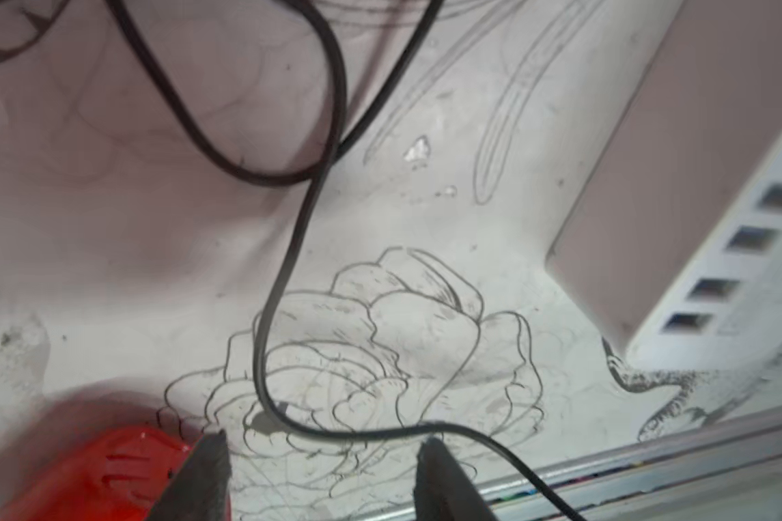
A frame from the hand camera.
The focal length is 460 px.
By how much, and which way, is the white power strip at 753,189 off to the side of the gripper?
right 3.2 inches
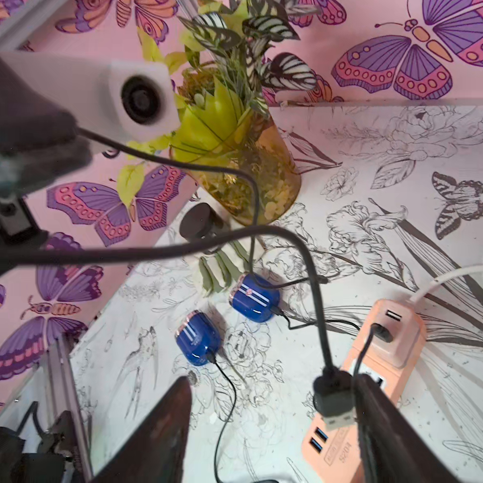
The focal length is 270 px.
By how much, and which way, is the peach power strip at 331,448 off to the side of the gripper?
right 2.0 inches
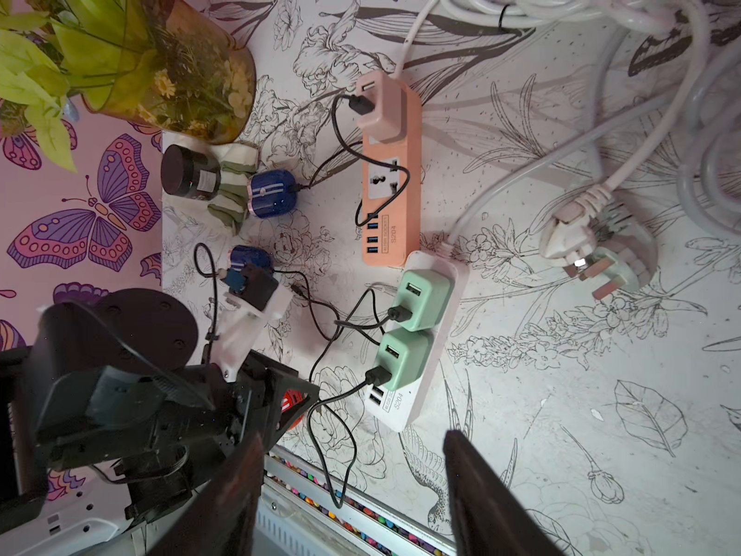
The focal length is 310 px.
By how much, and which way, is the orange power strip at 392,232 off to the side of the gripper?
right 1.4 inches
